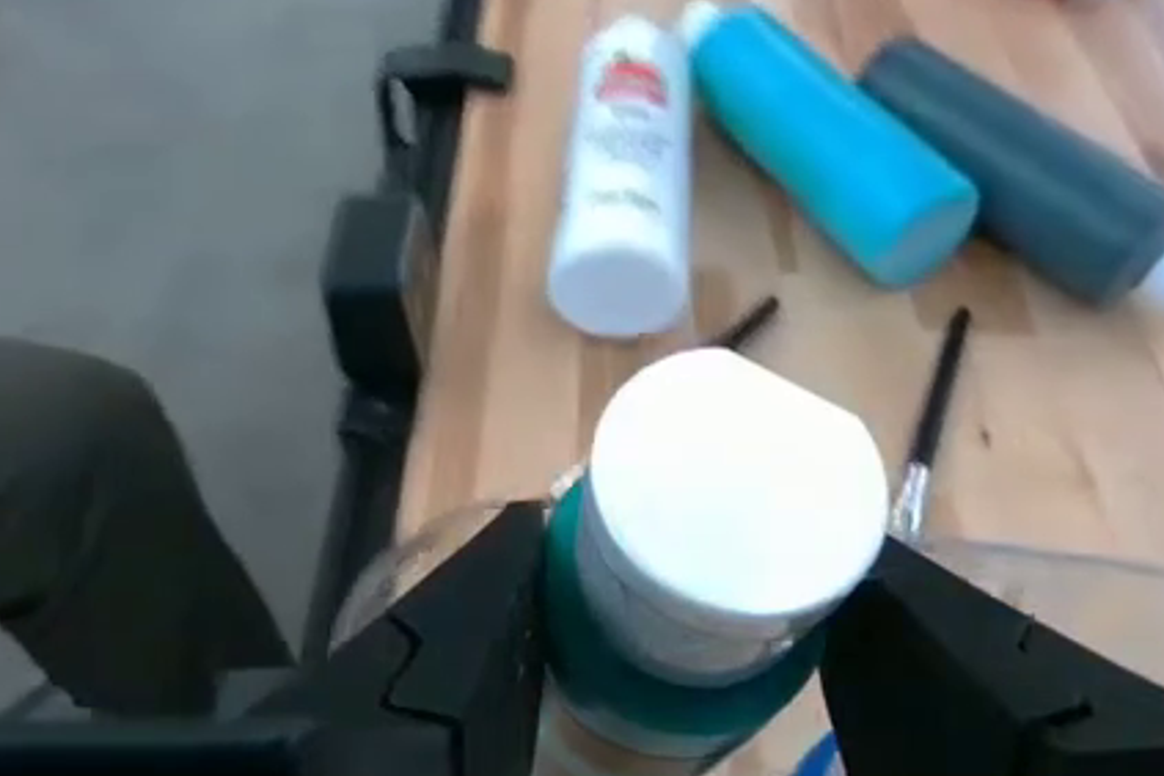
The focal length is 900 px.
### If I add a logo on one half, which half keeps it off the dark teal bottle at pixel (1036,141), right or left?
left

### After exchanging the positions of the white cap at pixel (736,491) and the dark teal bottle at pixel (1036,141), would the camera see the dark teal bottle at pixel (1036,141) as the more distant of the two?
no

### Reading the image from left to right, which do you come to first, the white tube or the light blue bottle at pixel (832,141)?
the white tube

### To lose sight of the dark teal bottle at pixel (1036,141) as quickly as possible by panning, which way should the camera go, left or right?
left

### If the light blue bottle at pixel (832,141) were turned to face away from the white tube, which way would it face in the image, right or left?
right

